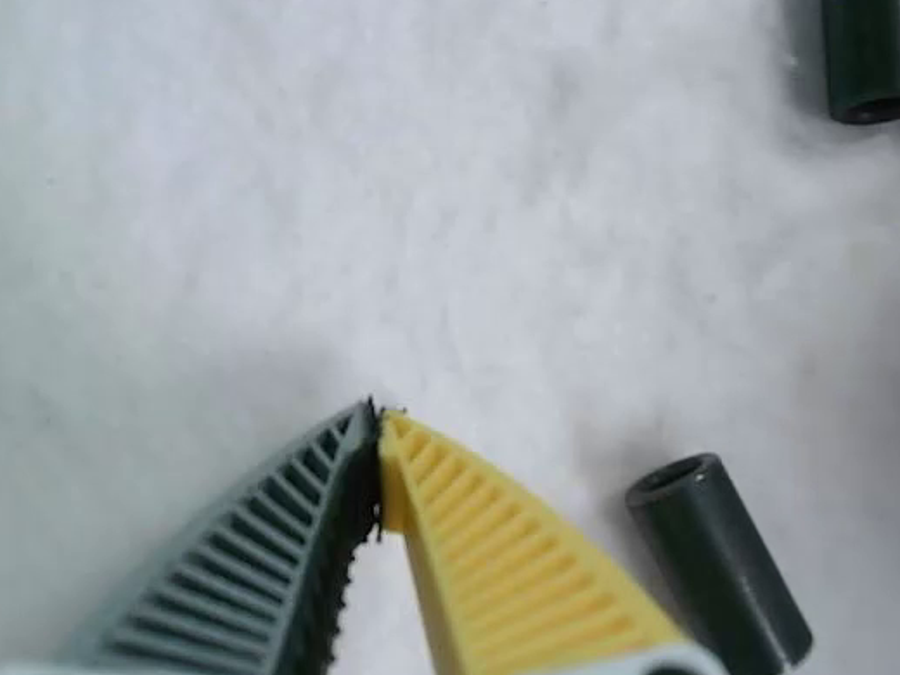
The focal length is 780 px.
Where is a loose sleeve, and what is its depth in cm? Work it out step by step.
Position in the image: (720, 568)
Endpoints: (673, 596), (765, 548)
Size in the image = √((765 - 673)² + (596 - 548)²) = 104 px
Physical size ≈ 1.7 cm
Depth = focal length · physical size / size in the image = 780 · 1.7 / 104 = 12.8 cm
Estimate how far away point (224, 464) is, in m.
0.141
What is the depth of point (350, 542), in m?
0.108
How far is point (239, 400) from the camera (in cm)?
14.2
